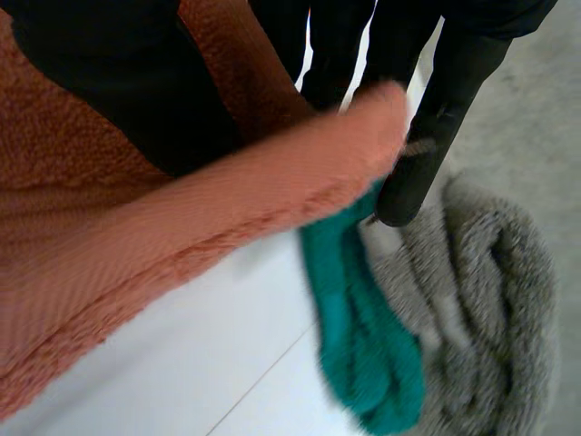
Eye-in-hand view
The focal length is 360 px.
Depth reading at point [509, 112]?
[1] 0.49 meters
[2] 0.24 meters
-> 1
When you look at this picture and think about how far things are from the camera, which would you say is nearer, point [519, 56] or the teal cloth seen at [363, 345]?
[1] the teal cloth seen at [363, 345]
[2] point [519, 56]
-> 1
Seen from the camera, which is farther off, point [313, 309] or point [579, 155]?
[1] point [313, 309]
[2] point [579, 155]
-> 2
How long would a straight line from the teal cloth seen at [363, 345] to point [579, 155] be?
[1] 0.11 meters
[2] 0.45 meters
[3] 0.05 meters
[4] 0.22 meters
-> 2
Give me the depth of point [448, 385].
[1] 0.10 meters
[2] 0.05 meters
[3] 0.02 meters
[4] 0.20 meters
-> 4
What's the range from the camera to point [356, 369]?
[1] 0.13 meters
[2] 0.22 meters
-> 2
